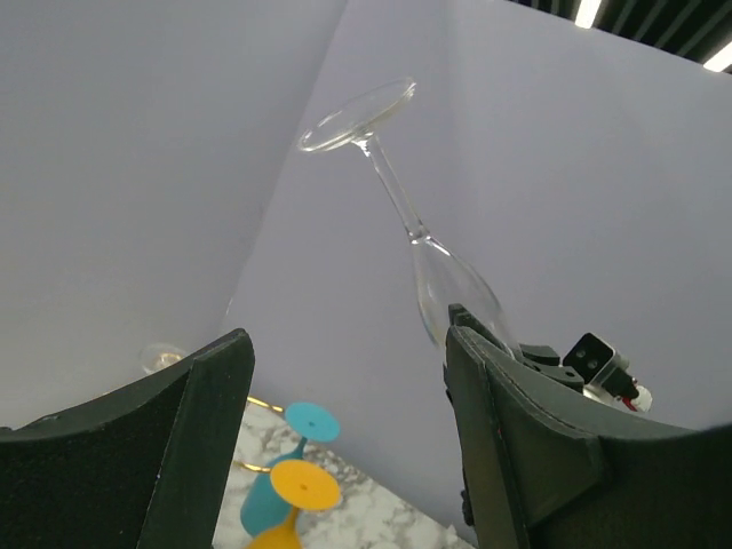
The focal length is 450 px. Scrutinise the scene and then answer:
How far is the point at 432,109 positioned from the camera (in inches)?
32.89

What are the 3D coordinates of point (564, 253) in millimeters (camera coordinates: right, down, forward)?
(342, -48, 787)

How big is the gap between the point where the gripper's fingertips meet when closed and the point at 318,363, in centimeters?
86.9

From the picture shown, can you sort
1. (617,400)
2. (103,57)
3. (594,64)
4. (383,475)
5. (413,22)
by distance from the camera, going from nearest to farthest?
(617,400), (103,57), (594,64), (413,22), (383,475)

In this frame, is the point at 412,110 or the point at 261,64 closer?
the point at 261,64

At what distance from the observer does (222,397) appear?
11.7 cm

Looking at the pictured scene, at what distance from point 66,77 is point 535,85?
0.694 meters

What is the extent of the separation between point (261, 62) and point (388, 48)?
0.251 meters

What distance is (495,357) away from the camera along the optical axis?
0.368ft

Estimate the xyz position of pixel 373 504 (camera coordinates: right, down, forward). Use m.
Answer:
(0.006, 0.438, 0.870)

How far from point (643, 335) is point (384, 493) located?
0.575 meters

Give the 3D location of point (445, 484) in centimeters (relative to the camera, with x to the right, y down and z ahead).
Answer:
(15.6, 42.1, 92.3)

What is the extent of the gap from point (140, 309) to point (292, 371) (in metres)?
0.360

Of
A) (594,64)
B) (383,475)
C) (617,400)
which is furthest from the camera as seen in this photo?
(383,475)

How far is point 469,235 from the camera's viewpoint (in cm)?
83.9

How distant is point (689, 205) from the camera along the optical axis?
0.715 meters

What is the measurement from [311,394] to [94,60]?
0.735 metres

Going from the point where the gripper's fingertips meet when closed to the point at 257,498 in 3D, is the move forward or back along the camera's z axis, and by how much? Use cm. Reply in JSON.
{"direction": "forward", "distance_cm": 42.9}

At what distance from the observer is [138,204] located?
2.216ft

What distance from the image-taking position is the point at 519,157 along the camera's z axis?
794 millimetres

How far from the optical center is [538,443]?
0.071 meters

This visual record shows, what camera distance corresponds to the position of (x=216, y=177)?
80.2 centimetres

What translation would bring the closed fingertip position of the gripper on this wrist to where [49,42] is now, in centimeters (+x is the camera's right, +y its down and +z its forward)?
(-33.0, -26.9, 31.8)

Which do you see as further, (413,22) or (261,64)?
(413,22)

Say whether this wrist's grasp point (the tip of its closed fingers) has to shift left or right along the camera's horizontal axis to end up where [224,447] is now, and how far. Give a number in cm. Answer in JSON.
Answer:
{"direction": "left", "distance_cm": 3.1}

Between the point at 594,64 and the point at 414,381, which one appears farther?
the point at 414,381

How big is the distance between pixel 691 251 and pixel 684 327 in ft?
0.417
